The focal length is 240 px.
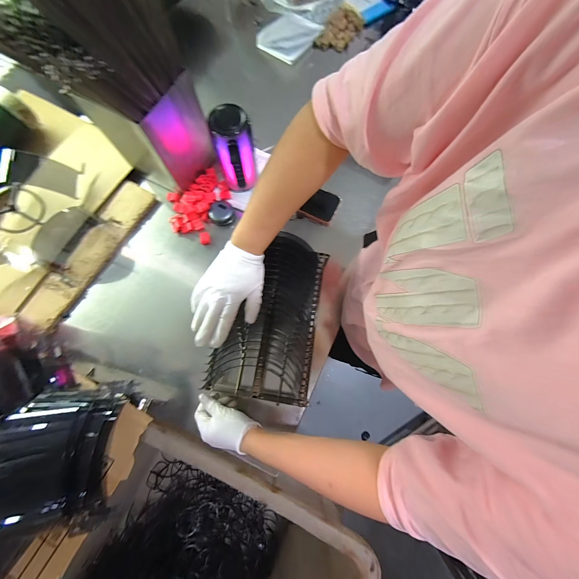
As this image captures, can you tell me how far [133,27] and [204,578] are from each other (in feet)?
4.690

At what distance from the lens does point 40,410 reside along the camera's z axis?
33.9 centimetres

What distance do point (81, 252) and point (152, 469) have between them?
3.214 ft

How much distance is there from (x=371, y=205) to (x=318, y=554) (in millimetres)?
1050

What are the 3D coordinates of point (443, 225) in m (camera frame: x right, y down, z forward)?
(0.141, -0.058, 0.224)

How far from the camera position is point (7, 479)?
0.294 m

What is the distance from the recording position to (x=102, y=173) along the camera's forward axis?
0.592 metres

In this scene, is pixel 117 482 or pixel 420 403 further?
pixel 117 482

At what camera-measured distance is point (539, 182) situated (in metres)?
0.165

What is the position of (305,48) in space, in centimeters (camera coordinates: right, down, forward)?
(4.8, -72.2, 73.2)

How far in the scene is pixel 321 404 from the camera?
1.258m

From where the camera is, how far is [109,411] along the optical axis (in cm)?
42.8

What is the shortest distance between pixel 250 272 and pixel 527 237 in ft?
1.075

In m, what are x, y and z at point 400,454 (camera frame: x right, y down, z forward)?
(0.146, 0.217, 0.322)

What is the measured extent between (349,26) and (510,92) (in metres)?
0.889

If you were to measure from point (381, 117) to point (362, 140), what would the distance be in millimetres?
29

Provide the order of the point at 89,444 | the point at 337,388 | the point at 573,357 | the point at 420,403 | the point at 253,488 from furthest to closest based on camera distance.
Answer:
the point at 337,388 → the point at 253,488 → the point at 89,444 → the point at 420,403 → the point at 573,357

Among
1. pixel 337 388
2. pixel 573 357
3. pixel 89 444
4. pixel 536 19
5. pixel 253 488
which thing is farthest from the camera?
pixel 337 388

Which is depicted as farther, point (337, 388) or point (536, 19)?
point (337, 388)

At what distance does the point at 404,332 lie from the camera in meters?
0.281

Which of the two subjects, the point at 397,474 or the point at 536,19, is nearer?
the point at 536,19

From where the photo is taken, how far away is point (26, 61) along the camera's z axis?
0.981 feet

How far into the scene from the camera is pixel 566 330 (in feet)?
0.546
